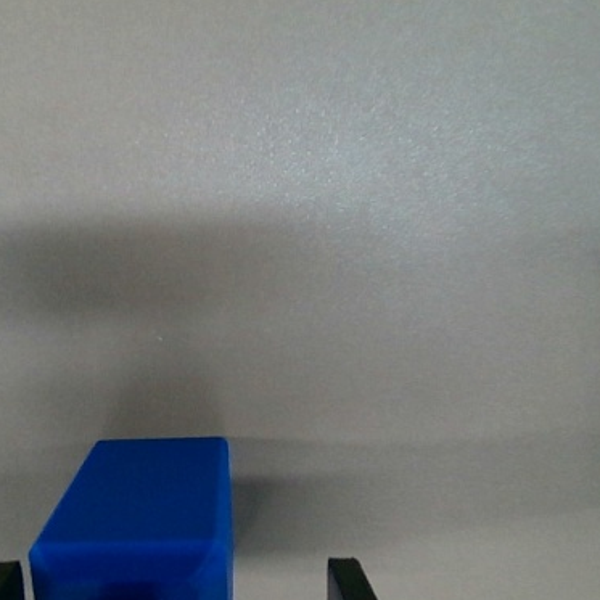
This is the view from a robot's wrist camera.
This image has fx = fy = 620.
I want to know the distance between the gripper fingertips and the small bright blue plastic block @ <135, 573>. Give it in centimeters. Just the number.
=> 1.8
